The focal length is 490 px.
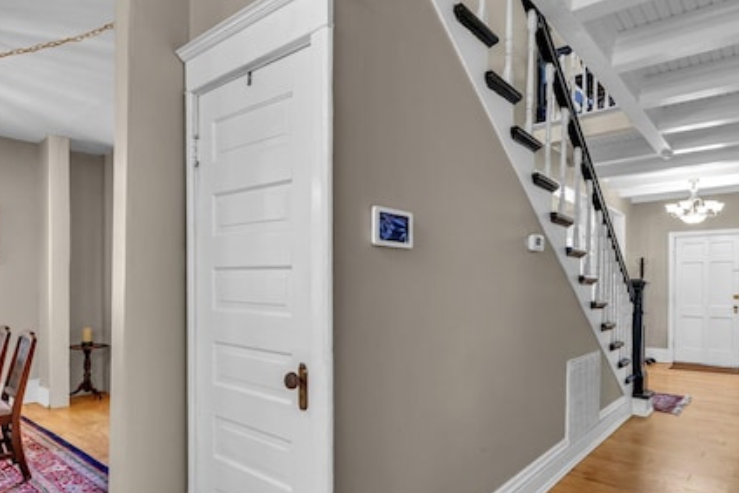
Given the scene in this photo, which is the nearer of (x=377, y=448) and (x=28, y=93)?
(x=377, y=448)

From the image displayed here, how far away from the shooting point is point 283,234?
5.47ft

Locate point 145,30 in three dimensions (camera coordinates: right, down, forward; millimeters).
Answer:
(-805, -785, 2015)

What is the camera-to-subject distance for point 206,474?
1.93m

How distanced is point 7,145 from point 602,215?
215 inches

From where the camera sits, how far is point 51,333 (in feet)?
16.2

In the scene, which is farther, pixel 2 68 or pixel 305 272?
pixel 2 68

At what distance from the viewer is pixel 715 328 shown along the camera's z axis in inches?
250

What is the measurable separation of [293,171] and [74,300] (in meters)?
4.78

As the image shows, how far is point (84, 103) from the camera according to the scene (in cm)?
418

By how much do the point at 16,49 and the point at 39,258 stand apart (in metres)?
2.58

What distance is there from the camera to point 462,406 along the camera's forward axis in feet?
6.44

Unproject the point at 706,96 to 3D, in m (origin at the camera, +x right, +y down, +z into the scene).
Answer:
(2.63, -1.16, 3.59)

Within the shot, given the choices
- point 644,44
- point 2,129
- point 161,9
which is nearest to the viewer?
point 161,9

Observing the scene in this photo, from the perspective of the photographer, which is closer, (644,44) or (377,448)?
(377,448)

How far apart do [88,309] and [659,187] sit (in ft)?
23.2

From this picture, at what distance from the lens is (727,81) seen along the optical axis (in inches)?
131

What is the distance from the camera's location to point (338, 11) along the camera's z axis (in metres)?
1.58

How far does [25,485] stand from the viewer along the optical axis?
301 centimetres

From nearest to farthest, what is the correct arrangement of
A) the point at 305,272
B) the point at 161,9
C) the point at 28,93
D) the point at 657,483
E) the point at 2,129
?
the point at 305,272, the point at 161,9, the point at 657,483, the point at 28,93, the point at 2,129

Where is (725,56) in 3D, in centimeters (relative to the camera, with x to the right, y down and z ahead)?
(259, -137, 335)

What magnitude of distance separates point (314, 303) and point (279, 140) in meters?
0.59

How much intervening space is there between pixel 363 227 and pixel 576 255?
1.78m
